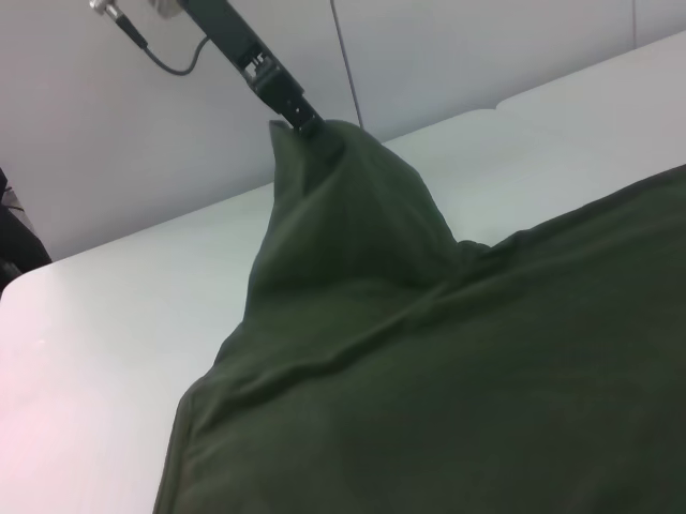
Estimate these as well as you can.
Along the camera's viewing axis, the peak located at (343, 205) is 50.3 cm out.
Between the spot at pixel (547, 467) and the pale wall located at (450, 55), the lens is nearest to the spot at pixel (547, 467).
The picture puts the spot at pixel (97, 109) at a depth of 70.9 cm.
